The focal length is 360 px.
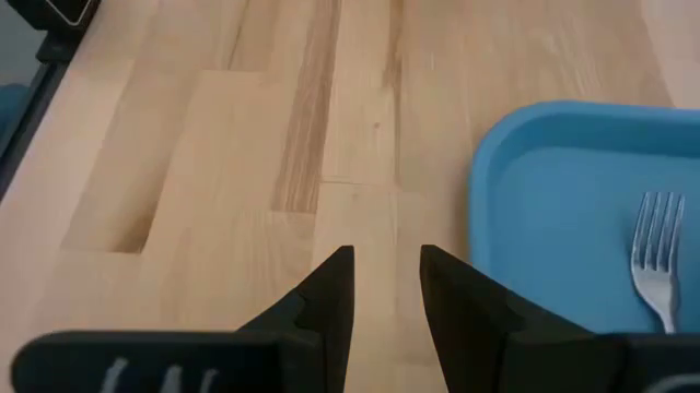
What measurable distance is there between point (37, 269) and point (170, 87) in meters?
0.132

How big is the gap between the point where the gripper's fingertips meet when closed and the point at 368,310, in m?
0.087

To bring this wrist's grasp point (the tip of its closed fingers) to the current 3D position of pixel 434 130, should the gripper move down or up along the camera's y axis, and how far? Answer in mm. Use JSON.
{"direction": "up", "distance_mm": 63}

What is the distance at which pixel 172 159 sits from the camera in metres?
0.218

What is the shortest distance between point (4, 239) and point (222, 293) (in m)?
0.129

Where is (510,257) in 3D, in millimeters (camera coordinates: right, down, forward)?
(87, 32, 196)

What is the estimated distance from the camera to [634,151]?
223mm

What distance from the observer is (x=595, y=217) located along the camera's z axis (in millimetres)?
206

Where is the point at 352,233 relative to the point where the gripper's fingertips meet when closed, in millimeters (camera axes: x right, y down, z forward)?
(-10, 0, 93)

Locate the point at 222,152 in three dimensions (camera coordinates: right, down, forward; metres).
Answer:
(-0.081, -0.030, 0.220)

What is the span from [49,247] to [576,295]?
0.953ft

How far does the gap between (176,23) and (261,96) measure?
0.096 metres

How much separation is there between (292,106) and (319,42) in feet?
0.194

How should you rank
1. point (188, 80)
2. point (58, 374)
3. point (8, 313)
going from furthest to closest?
point (188, 80) → point (8, 313) → point (58, 374)

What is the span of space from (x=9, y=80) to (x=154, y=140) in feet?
0.375

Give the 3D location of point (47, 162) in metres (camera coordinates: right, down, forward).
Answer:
(-0.187, -0.023, 0.216)

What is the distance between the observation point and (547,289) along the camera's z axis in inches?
7.47

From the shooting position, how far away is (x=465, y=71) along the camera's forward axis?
0.811 ft

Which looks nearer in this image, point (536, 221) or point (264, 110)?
point (536, 221)

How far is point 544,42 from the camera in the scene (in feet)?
0.852

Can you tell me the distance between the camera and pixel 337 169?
21.7 cm

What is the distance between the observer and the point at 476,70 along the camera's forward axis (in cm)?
24.8

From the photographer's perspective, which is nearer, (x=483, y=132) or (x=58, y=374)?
(x=58, y=374)

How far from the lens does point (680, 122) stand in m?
0.210

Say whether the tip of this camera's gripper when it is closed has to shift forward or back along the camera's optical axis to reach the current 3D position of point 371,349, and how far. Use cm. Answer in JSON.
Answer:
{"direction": "forward", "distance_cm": 7.0}

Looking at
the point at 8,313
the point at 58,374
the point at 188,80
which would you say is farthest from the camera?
the point at 188,80
